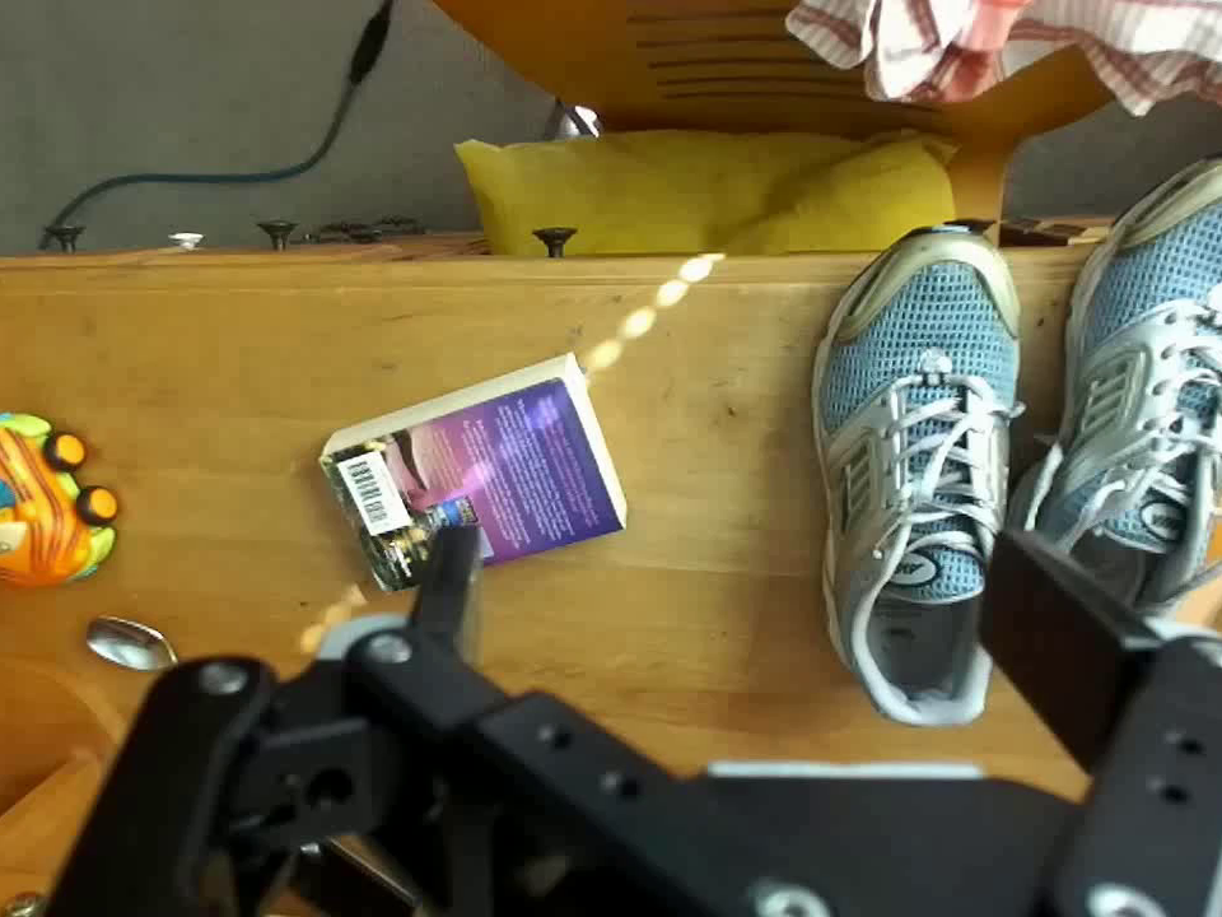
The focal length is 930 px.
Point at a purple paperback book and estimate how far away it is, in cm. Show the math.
Pixel: (507, 465)
Edge pixels: (350, 520), (603, 439)
Apparent span = √((603 − 350)² + (520 − 439)²) = 266 px
Physical span ≈ 17.2 cm
Distance from the camera = focal length × physical span / apparent span = 930 × 17.2 / 266 = 60.1 cm
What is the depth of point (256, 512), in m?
0.648
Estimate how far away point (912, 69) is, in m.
0.461
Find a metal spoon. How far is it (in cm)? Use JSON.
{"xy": [130, 643], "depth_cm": 68.7}
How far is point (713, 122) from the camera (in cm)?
79.8
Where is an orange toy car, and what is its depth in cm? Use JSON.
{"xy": [29, 502], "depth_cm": 62.6}
